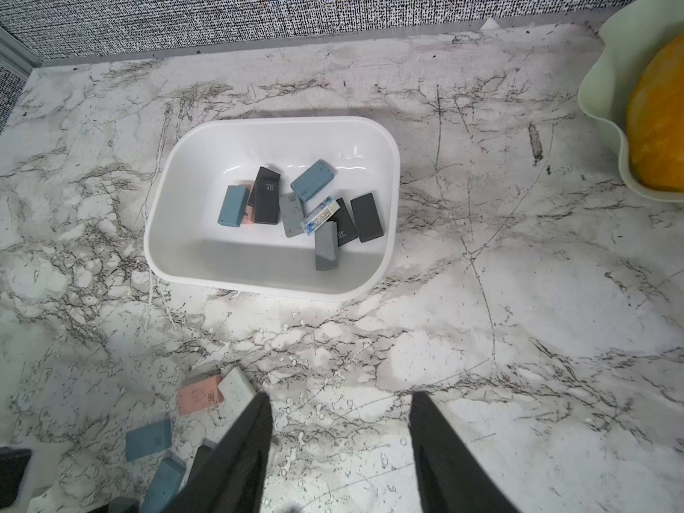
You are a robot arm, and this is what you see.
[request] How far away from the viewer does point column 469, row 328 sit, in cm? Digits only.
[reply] 26.7
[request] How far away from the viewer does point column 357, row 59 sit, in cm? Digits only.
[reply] 37.5
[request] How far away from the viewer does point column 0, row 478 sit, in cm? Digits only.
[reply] 20.4
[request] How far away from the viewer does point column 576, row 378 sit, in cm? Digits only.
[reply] 24.1
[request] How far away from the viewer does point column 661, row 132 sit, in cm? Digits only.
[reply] 22.0
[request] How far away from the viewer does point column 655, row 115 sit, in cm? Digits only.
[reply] 22.5
